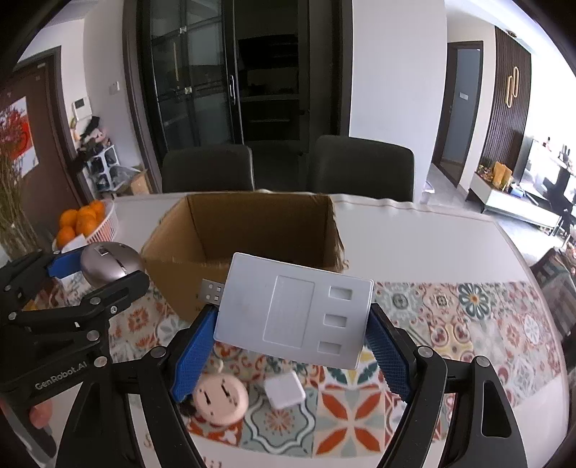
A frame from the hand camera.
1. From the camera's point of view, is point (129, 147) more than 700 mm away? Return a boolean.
True
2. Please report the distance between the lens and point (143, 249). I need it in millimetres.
~234 mm.
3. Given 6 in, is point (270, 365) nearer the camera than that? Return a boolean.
False
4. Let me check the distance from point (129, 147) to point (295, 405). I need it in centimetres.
~205.6 cm.
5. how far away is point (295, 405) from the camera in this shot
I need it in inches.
~9.4 in.
